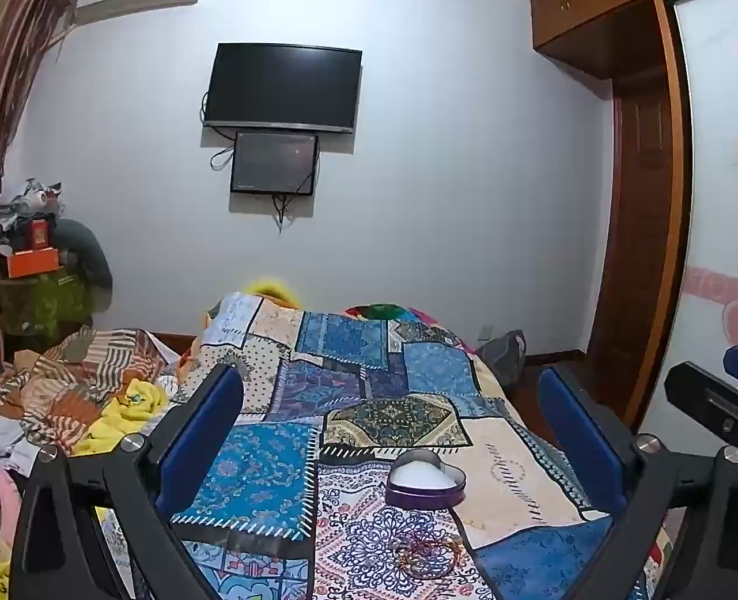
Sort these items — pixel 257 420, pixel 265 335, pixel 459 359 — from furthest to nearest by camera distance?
pixel 459 359 > pixel 265 335 > pixel 257 420

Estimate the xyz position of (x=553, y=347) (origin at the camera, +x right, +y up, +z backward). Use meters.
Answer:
(1.260, -0.352, -2.188)

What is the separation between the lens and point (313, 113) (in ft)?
4.78

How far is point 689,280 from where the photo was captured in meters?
0.89

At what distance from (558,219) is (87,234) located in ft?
8.58

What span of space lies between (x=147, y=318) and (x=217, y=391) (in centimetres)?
188.9

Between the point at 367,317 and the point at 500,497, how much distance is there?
76.9 centimetres

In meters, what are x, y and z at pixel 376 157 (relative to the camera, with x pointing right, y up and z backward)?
(0.032, 0.693, -1.635)

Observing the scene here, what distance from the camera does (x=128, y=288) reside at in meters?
1.55

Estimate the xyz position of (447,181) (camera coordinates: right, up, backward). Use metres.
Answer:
(0.404, 0.609, -1.732)

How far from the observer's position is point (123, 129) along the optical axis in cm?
133.6

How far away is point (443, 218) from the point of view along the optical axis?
1781 mm

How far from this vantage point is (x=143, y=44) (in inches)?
47.99

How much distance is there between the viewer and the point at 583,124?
178.6 cm

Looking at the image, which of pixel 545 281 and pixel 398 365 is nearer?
pixel 398 365

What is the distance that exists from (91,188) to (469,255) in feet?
6.91

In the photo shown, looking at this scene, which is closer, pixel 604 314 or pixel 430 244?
pixel 430 244

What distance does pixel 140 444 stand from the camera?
0.230 feet

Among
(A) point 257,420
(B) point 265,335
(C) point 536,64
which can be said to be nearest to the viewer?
(A) point 257,420

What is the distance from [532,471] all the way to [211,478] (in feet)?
1.50

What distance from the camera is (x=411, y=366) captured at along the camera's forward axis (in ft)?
3.15

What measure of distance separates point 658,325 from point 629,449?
1366 millimetres

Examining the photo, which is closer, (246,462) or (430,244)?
(246,462)
